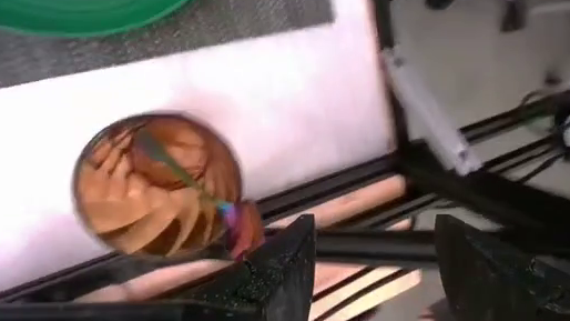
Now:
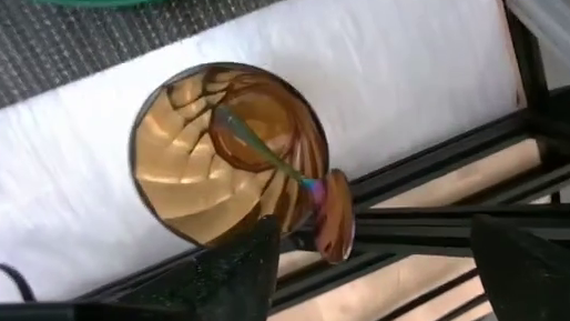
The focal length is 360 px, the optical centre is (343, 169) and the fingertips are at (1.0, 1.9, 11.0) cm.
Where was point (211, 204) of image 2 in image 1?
[132, 219]
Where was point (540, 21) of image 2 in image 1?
[405, 91]
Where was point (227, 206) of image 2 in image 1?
[147, 220]
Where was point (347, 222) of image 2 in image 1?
[257, 237]
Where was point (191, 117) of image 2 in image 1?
[116, 142]
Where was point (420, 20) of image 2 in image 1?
[317, 76]
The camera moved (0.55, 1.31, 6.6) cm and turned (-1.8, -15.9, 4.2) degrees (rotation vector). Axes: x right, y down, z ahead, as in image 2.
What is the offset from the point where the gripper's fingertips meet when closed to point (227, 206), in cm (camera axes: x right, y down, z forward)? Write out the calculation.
Match in image 1: (147, 220)
Lens distortion: small
Corrected for the turn = (147, 220) rotated by (1.8, 15.9, -4.2) degrees = (266, 213)
Disparity in x = 266 − 227 = 39 px
Pixels from centre = 266 − 343 = -77 px
Depth = (focal length × move right − pixels from centre × move ahead) / disparity = (360 × 0.55 − (-77) × 6.6) / 39 = (198 − (-508.2)) / 39 = 706.2 / 39 = 18.1 cm
Right of the camera = (x − centre x) × depth / focal length = (227 − 343) × 18.1 / 360 = -5.8 cm
Down from the camera = (y − centre y) × depth / focal length = (206 − 169) × 18.1 / 360 = 1.9 cm
Offset = (right, down, depth) − fingertips = (-5.8, 1.9, 18.1) − (1.0, 1.9, 11.0) = (-6.8, 0.0, 7.1) cm
Between the fingers? no
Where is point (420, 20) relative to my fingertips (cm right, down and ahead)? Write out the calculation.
Match in image 1: (317, 76)
Lens distortion: small
Corrected for the turn = (317, 76) rotated by (1.8, 15.9, -4.2) degrees = (411, 61)
Disparity in y = 61 − 20 = 41 px
Pixels from centre = 61 − 169 = -108 px
Depth = (focal length × move down − pixels from centre × move ahead) / disparity = (360 × 1.31 − (-108) × 6.6) / 41 = (471.6 − (-712.8)) / 41 = 1184.4 / 41 = 28.9 cm
Right of the camera = (x − centre x) × depth / focal length = (420 − 343) × 28.9 / 360 = 6.2 cm
Down from the camera = (y − centre y) × depth / focal length = (20 − 169) × 28.9 / 360 = -12.0 cm
Offset = (right, down, depth) − fingertips = (6.2, -12.0, 28.9) − (1.0, 1.9, 11.0) = (5.2, -13.9, 17.9) cm
Between the fingers? no
